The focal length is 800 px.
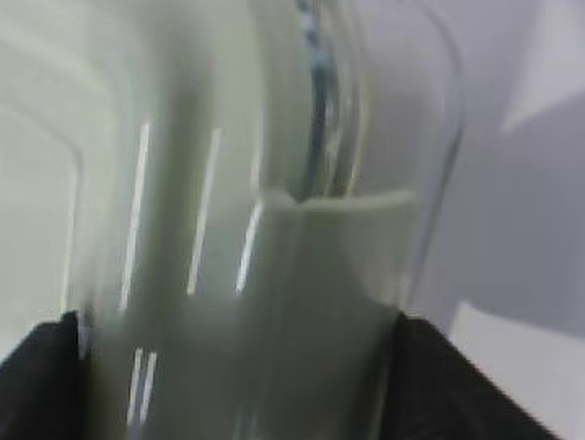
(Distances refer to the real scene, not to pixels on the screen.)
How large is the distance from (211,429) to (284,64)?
0.045 meters

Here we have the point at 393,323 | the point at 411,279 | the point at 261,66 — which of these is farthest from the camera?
the point at 411,279

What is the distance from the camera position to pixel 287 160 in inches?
3.52

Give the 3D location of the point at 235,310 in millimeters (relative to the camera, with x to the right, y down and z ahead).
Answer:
(-7, 11, 94)

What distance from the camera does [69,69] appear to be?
107 mm

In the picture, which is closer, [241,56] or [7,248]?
[241,56]

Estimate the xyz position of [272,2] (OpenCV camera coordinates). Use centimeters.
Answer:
(-0.2, -2.5, 9.0)

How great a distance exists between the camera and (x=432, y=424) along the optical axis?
0.095m

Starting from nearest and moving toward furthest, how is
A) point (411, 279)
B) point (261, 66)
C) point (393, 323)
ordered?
point (261, 66) < point (393, 323) < point (411, 279)

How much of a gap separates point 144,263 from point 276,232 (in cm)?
1.8

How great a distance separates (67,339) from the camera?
0.106 metres

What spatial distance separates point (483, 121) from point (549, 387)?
44 millimetres

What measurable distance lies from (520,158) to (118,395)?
0.072 meters

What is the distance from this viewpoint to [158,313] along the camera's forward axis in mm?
98

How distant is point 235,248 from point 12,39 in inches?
2.09

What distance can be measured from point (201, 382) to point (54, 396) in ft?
0.059

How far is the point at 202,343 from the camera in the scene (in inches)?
3.80

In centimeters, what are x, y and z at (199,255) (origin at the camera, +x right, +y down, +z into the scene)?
(-1.1, 0.4, 9.4)

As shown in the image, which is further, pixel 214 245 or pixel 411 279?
pixel 411 279

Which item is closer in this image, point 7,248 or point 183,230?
point 183,230

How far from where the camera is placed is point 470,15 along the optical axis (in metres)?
0.133

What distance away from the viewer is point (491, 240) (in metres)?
0.136

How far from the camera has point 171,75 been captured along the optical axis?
0.092 meters
